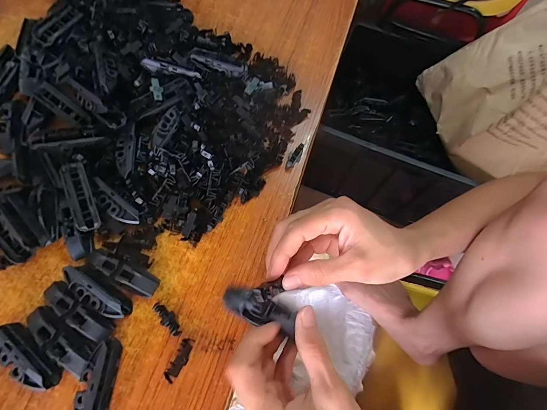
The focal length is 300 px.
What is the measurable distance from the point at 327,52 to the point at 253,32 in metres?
0.111

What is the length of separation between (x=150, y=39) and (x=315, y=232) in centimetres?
31.5

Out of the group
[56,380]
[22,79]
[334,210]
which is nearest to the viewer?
[334,210]

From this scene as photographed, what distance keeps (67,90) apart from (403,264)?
1.258ft

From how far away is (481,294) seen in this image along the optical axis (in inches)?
10.15

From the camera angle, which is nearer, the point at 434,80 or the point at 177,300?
the point at 177,300

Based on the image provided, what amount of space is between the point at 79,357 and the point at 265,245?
0.603 feet

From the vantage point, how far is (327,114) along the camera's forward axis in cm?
82.9

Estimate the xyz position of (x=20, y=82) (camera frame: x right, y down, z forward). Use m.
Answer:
(-0.298, -0.144, 0.358)

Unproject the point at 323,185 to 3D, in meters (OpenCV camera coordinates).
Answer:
(0.160, -0.063, 0.963)

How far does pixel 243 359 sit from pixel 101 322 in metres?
0.146

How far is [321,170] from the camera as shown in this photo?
90.0cm

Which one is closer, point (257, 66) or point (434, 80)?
point (257, 66)

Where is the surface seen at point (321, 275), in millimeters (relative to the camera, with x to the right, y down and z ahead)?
(34, 51, 219)

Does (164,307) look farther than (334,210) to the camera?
Yes

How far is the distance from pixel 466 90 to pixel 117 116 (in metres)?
0.798

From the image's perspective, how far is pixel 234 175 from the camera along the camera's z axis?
12.96 inches

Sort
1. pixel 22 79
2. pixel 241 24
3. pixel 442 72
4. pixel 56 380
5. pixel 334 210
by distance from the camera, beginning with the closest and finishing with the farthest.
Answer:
pixel 334 210, pixel 56 380, pixel 22 79, pixel 241 24, pixel 442 72

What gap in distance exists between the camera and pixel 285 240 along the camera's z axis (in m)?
0.221

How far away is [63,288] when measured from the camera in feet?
0.885

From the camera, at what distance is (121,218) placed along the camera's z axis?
0.298m

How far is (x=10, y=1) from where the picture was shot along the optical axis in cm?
43.8

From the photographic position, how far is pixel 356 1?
18.31 inches
